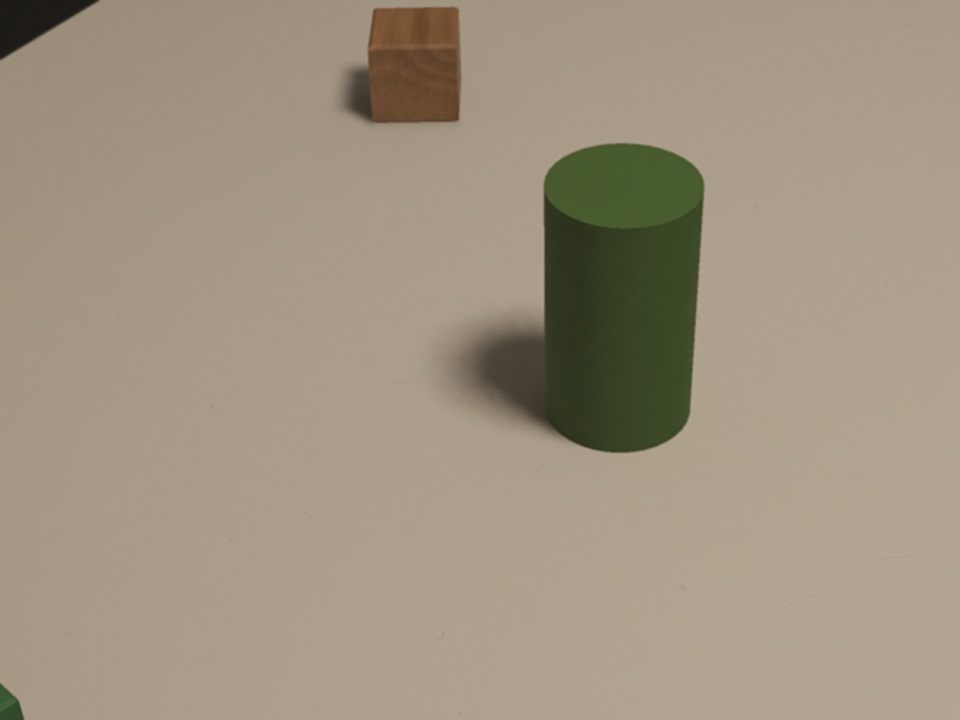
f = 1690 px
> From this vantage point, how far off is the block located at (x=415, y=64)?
About 66.7 centimeters.
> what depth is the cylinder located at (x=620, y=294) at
About 48.4 centimeters.
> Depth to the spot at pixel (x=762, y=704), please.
About 44.1 centimeters.
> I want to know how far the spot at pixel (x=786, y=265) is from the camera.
About 59.8 centimeters.
